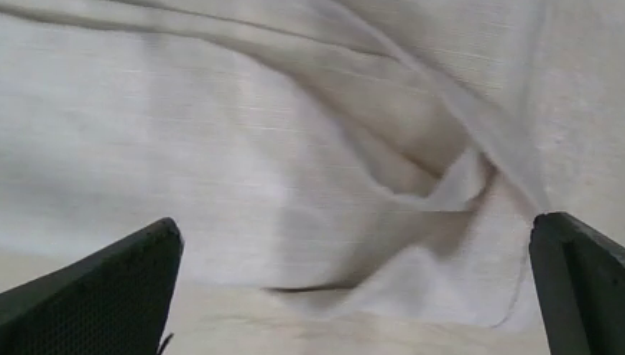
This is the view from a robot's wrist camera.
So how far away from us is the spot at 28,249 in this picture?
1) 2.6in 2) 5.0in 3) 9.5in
3
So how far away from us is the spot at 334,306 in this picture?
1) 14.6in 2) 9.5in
2
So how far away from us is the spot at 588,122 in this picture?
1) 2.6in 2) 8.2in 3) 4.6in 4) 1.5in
2
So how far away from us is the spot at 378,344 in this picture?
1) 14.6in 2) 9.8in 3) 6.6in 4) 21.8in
2
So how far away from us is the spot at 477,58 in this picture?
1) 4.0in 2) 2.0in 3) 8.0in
3
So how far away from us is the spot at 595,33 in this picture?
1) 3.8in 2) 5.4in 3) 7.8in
3
